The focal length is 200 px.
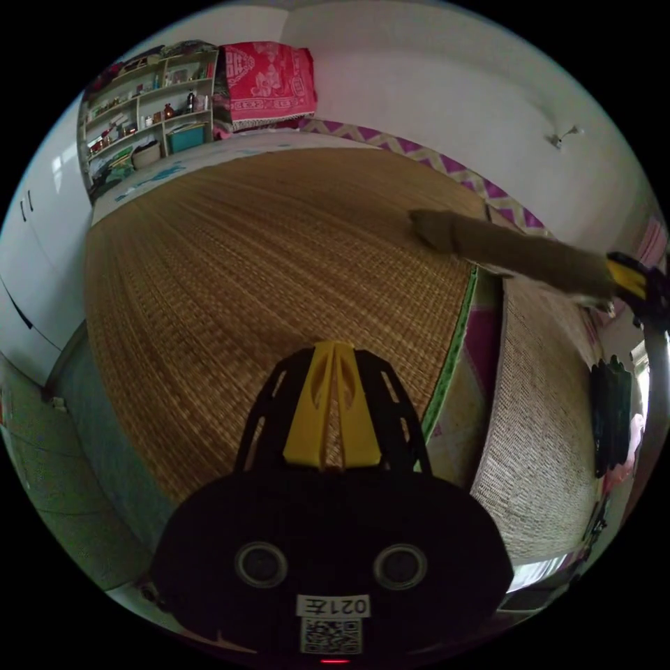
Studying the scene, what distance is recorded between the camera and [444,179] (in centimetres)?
96.6
